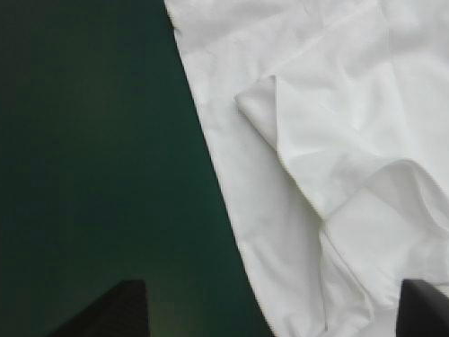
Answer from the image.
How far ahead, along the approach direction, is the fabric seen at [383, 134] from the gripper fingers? Close to 0.241 m.
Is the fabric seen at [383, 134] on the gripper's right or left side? I'm going with right.
